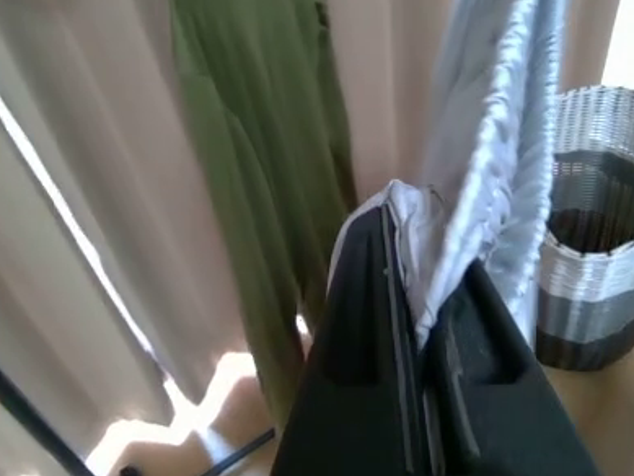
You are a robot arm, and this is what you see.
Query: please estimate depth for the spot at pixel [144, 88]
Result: 31 in
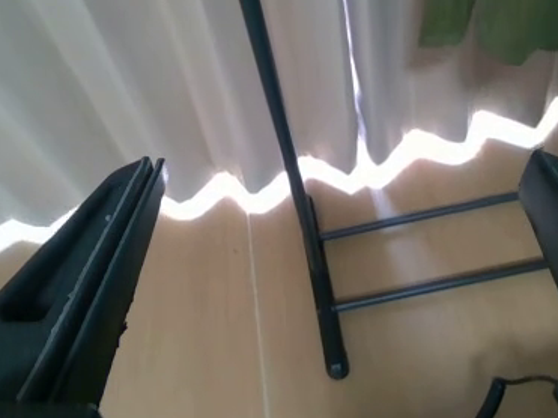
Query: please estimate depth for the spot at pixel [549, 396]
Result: 31 in
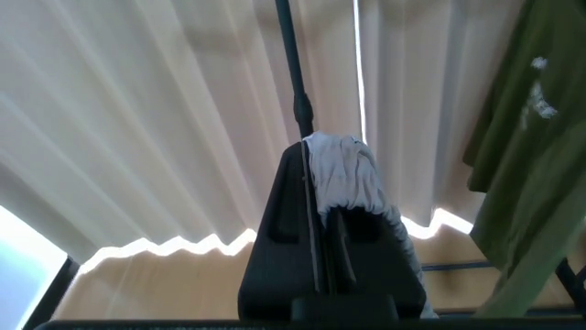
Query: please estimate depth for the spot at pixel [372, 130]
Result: 34 in
